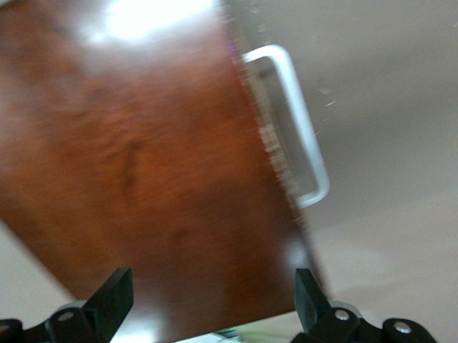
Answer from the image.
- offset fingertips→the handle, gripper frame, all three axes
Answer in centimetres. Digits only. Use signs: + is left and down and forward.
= -7.1, -20.9, 23.3
